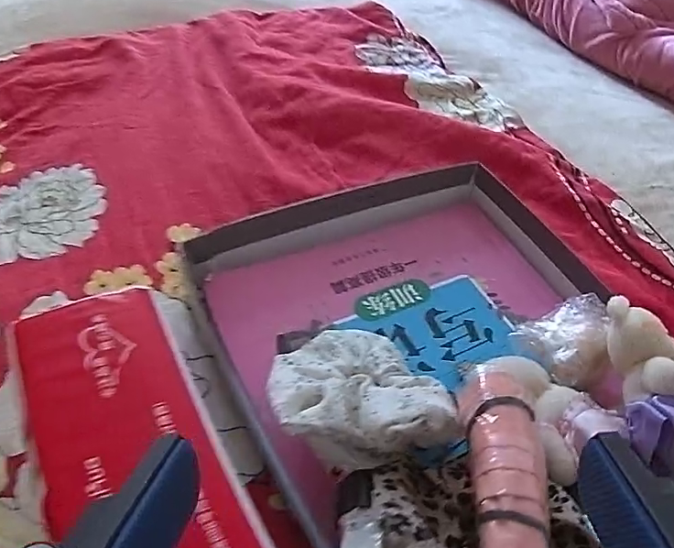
So how far away from us is the red floral blanket at pixel <48, 124> in this picture? Use centimeters.
It's about 46.4cm away.
Give me the depth of the point at <166, 466>. Use centimeters.
Around 10.3cm.
Find the pink fabric roll and give the pixel.
<504, 490>
What's the distance to the point at <437, 453> from the camera position? Use centimeters.
I'd estimate 22.1cm.
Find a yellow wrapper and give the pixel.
I don't see the yellow wrapper anywhere in the frame.
